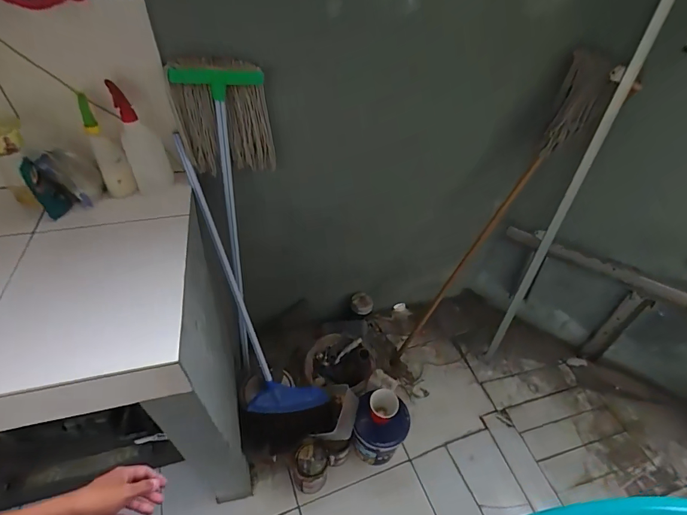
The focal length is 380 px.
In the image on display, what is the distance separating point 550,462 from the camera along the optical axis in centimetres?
132.3

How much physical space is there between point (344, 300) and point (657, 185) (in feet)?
3.755

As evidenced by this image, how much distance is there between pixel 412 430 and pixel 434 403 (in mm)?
143

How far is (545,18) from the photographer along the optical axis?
1.003 m

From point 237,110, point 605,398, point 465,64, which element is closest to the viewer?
point 237,110

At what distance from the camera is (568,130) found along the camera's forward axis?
108.0cm

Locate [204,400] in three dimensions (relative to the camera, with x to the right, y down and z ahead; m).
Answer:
(-0.296, 0.306, 0.811)

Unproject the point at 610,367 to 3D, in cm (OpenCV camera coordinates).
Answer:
(108.5, 44.8, 154.2)

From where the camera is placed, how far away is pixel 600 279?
1399 mm

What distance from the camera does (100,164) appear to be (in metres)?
0.870

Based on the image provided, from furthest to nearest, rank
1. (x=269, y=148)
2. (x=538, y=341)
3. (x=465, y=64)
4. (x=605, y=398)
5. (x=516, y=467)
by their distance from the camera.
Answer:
(x=538, y=341) → (x=605, y=398) → (x=516, y=467) → (x=465, y=64) → (x=269, y=148)

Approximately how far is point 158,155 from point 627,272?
1.535m

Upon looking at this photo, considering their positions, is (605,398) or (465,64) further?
(605,398)

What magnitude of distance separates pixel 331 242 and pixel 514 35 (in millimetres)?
950

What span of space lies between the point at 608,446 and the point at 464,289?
78.0cm

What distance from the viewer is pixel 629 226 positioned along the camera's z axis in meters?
1.258

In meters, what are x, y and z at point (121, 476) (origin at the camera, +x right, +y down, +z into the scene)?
(-0.308, 0.303, 0.527)

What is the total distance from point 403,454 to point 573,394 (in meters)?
0.740

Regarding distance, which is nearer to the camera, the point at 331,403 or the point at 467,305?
the point at 331,403

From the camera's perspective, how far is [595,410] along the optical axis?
145.9cm

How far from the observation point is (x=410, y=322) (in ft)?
5.576

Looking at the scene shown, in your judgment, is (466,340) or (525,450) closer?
(525,450)

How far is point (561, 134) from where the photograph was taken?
42.98 inches
